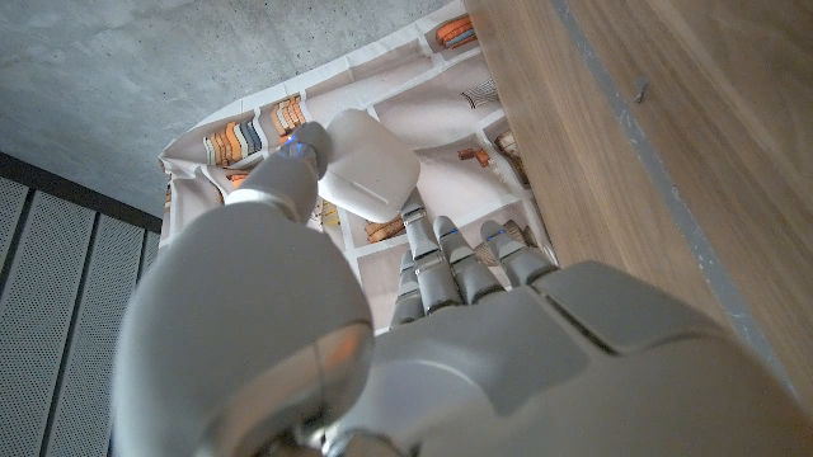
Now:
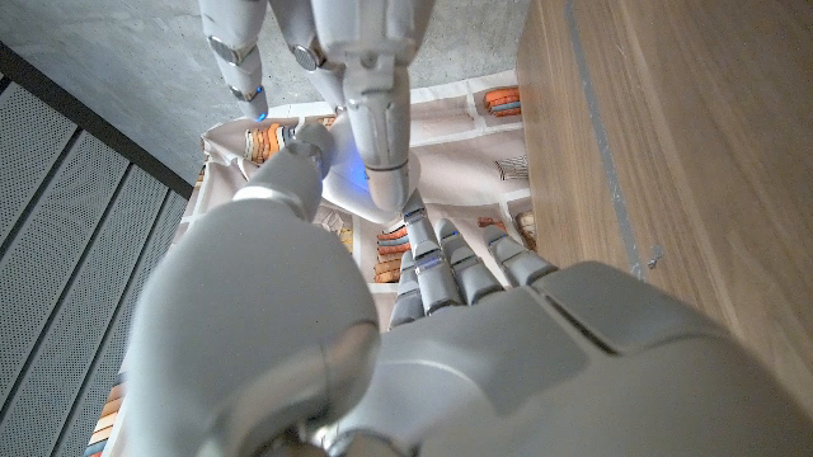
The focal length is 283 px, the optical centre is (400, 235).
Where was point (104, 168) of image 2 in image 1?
[72, 222]
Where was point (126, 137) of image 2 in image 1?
[85, 188]
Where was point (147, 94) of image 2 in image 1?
[92, 133]
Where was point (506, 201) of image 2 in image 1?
[481, 128]
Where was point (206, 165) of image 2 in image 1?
[171, 184]
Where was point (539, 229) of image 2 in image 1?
[520, 139]
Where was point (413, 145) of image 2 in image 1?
[375, 102]
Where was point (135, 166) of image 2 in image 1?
[103, 216]
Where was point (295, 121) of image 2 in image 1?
[250, 114]
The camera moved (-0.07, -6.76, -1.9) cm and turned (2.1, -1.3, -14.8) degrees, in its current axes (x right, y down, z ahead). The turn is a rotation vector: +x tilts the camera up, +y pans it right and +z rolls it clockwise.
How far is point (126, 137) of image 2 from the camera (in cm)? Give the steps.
Same point in image 1: (85, 188)
Lens distortion: small, but non-square pixels can throw off triangulation
Depth: about 121.2 cm
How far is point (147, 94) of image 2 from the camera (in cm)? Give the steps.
Same point in image 1: (92, 133)
Lens distortion: small, but non-square pixels can throw off triangulation
Depth: about 99.6 cm
